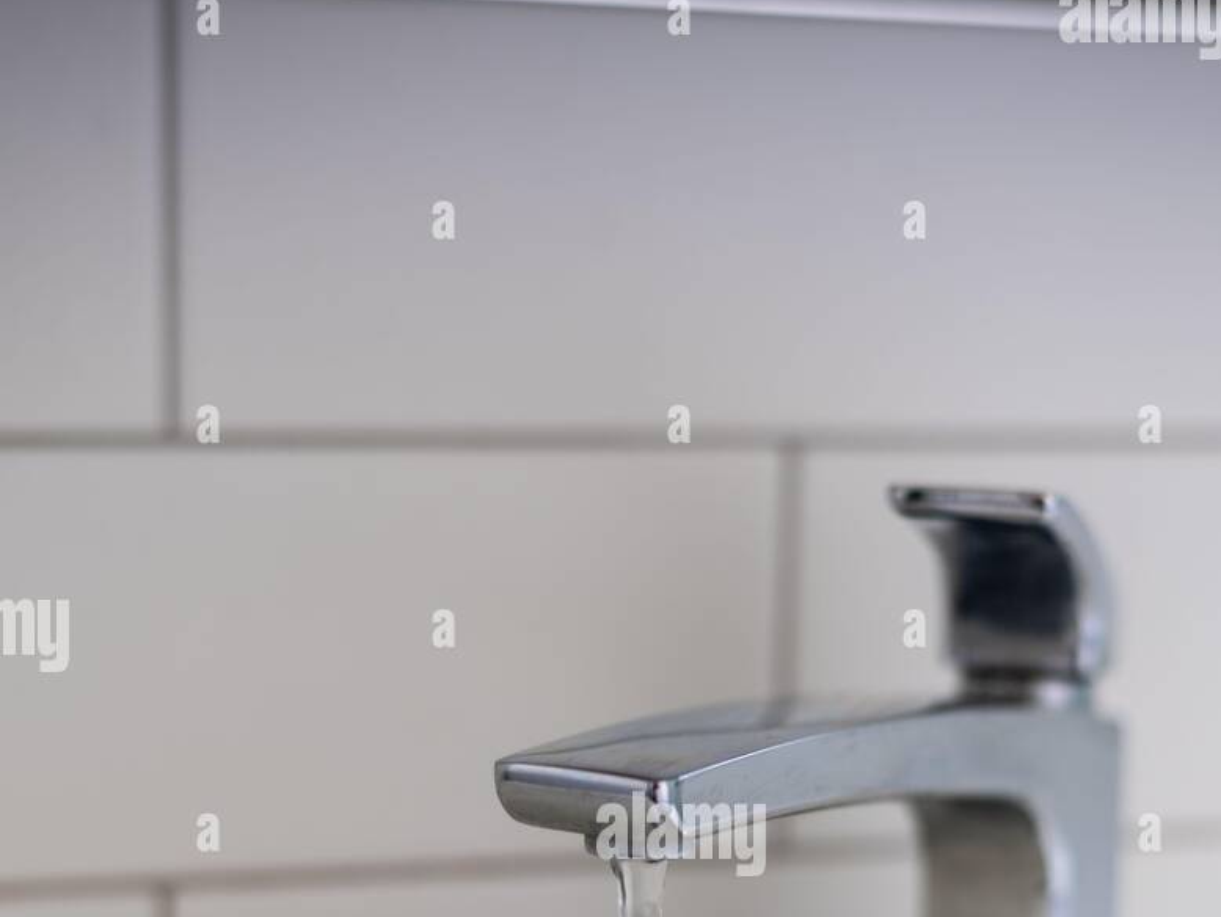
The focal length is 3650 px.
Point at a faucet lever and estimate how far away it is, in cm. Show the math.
Location: (1017, 584)
Edges: (950, 489), (1086, 685)
Span in the image = √((1086 - 950)² + (685 - 489)²) = 239 px
Actual span ≈ 4.8 cm
Distance = focal length · actual span / span in the image = 3650 · 4.8 / 239 = 73.3 cm
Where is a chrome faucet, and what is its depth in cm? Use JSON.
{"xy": [973, 834], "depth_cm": 74.3}
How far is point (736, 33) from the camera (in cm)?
76.9
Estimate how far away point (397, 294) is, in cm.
75.5
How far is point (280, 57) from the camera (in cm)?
73.7
